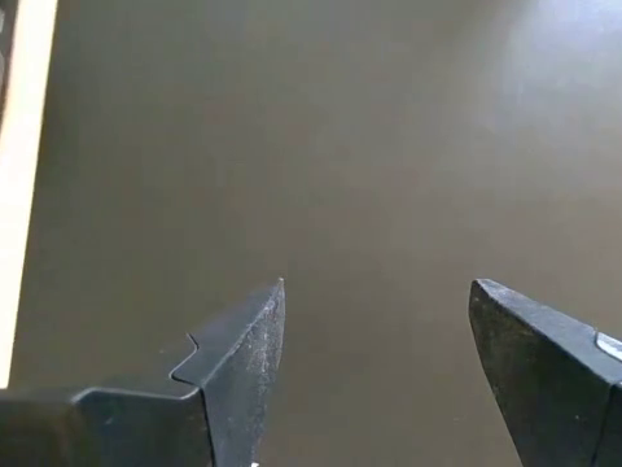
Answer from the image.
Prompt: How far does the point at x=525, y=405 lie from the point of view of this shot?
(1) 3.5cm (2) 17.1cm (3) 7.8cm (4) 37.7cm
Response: 3

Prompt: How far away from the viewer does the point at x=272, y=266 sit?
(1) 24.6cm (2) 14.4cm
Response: 1

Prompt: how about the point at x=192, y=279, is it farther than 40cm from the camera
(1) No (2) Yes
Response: 1

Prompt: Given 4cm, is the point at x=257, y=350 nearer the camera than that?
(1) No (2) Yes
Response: 1

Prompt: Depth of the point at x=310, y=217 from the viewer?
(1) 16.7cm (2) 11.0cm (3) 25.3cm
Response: 3

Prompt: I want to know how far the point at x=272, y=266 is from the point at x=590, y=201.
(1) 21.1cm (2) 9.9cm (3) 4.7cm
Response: 1

